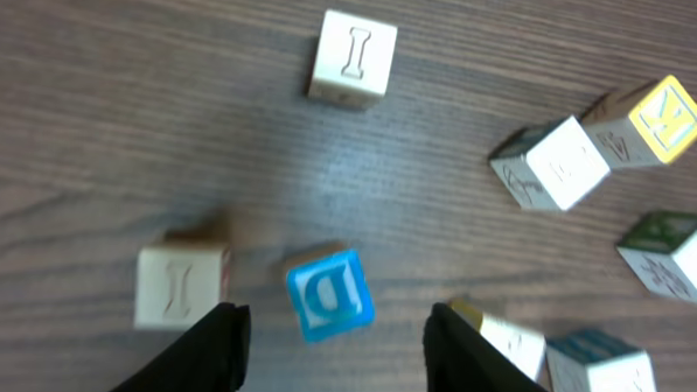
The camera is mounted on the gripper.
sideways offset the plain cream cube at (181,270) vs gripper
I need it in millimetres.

left by 53 mm

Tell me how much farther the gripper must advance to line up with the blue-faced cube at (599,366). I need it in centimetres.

4.2 cm

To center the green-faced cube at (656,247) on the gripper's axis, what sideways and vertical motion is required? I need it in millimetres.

right by 158 mm / down by 30 mm

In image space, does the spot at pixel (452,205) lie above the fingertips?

yes

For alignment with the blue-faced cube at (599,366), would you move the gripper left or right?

right

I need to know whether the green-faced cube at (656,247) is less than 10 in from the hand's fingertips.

yes

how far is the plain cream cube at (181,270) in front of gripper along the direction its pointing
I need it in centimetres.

4.4 cm

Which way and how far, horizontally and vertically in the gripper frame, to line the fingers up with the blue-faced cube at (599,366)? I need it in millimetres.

right by 120 mm / down by 68 mm

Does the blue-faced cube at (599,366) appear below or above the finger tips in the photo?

below

